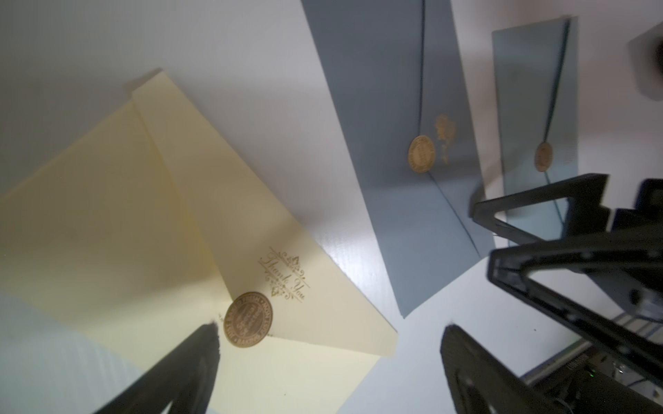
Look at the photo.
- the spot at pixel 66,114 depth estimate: 10.2 centimeters
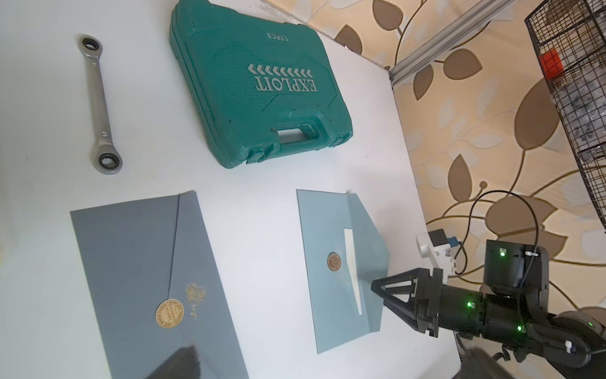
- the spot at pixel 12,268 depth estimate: 24.3 centimeters
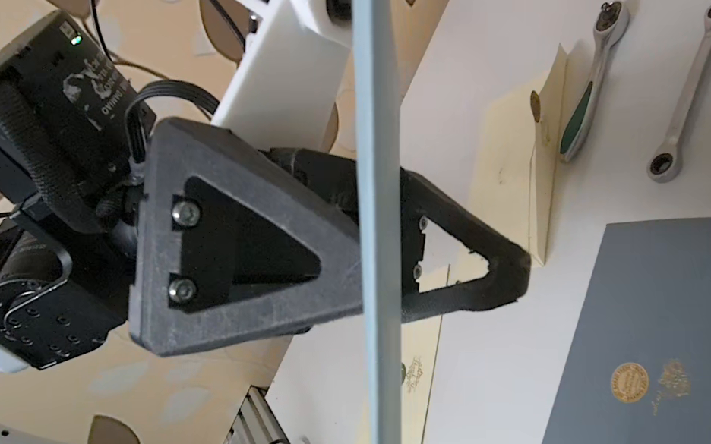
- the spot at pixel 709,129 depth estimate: 35.3 centimeters
